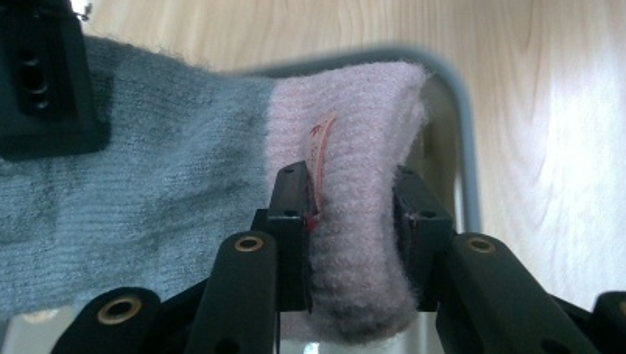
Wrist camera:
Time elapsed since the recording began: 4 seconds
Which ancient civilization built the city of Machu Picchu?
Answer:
The Inca civilization
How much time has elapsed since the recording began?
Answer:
A total of 4 seconds has elapsed since the recording began.
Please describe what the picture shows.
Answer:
A black gripper is holding the pink ribbed end of a grey-blue knitted item above a grey-rimmed container on a light wood-grain surface.
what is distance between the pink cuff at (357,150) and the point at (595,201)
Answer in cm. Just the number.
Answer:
17.3
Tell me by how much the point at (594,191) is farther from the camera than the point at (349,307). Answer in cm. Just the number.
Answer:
10.4
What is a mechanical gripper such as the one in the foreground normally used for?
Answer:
Grasping and moving objects
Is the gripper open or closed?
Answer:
Closed around the fabric
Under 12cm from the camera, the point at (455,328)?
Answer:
Yes
